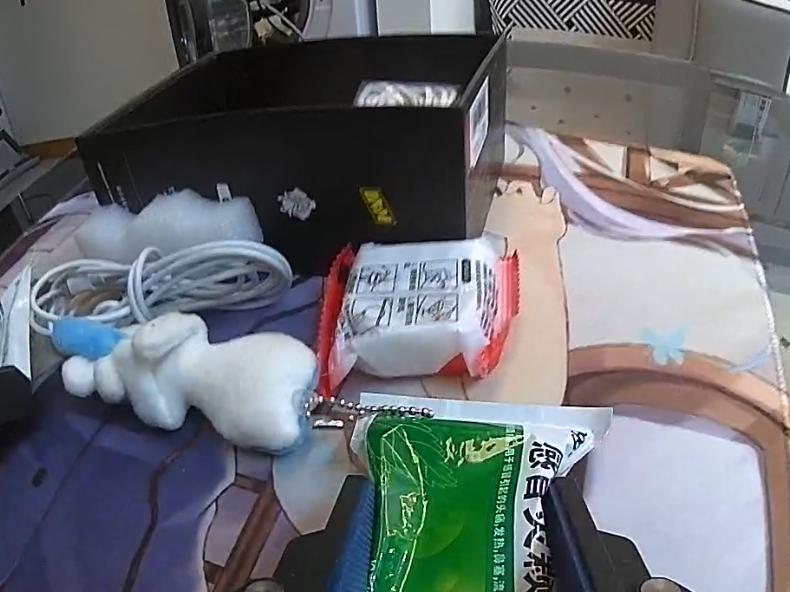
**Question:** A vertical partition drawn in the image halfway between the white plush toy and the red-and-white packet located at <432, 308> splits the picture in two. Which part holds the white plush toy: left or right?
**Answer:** Left

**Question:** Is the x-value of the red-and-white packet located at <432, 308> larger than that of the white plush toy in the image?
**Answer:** Yes

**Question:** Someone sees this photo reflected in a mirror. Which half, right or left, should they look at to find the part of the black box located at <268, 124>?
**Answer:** Right

